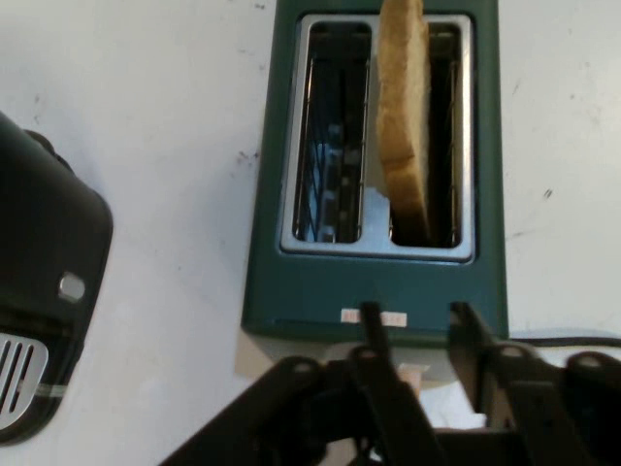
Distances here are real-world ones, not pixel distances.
* **point-to-point distance pixel (301,40)–pixel (400,217):** 0.12 m
* **measured depth of pixel (47,237):** 0.38 m
* **depth order pixel (32,26) vs pixel (573,302) - farther:** Pixel (32,26)
* **depth to pixel (330,102):** 0.38 m
